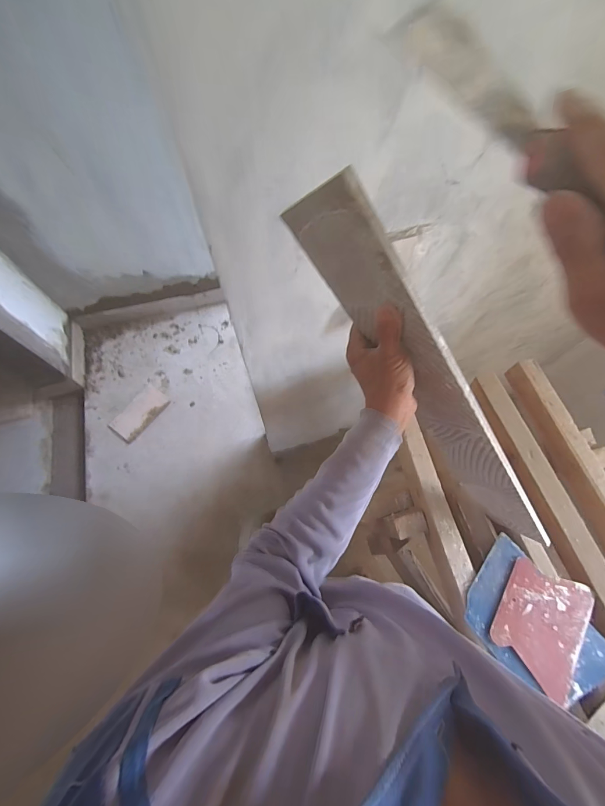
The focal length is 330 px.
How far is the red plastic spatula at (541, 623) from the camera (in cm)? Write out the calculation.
Edges: (586, 586), (546, 695)
True size ≈ 18.0 cm
Size in pixels = √((586 - 546)² + (695 - 586)²) = 116 px
Depth = focal length · true size / size in pixels = 330 · 18.0 / 116 = 51.2 cm
